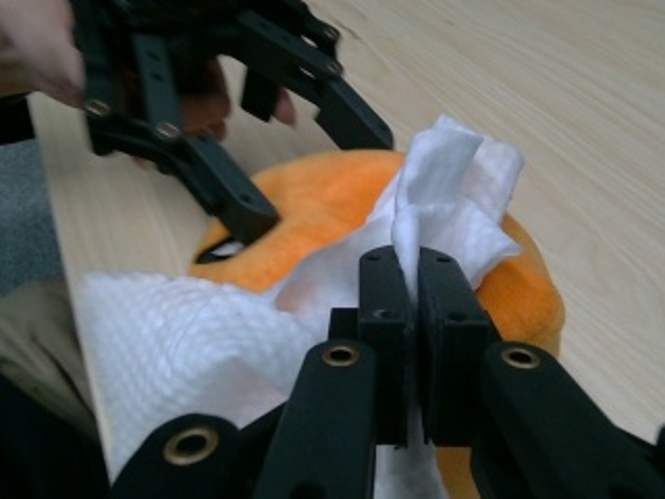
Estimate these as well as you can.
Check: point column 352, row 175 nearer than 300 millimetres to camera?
yes
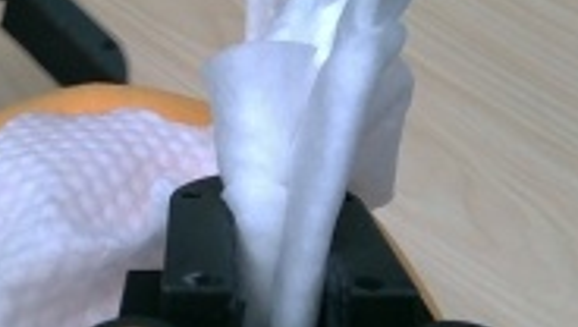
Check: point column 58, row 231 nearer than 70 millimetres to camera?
no
